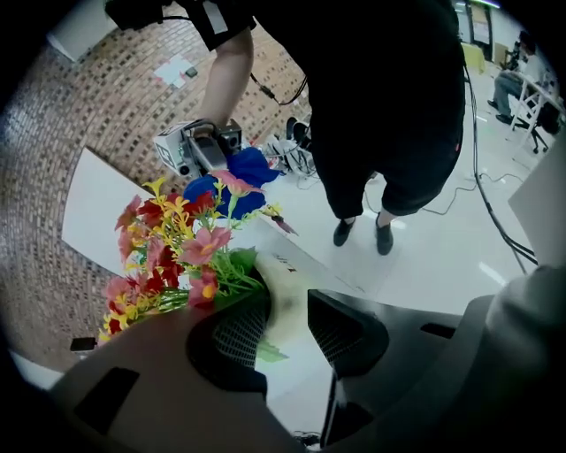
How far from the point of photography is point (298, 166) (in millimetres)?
1216

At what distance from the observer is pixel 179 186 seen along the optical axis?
3.563 feet

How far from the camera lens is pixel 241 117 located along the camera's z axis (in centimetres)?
118.3

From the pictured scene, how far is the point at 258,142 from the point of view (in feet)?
4.714

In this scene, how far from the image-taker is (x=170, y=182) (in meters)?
1.017

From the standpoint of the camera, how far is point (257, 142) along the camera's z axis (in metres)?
1.436

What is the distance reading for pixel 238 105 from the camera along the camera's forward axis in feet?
3.602

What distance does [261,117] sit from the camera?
1.325 metres
